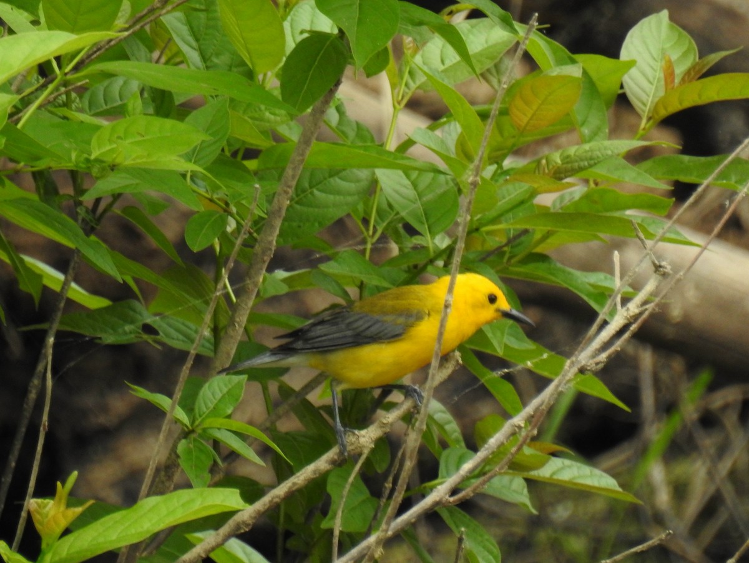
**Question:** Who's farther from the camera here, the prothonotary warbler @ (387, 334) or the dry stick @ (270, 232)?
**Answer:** The prothonotary warbler, I'd say.

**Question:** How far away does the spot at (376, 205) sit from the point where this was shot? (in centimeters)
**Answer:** It's 57.3 cm away.

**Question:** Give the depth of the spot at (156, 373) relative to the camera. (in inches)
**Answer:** About 30.7 in from the camera.

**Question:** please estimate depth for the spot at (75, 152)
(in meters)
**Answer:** The depth is 0.437 m.

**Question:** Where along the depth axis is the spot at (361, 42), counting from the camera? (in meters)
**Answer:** Close to 0.444 m.

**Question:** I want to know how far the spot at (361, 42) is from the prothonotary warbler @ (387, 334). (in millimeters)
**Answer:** Approximately 216 mm.

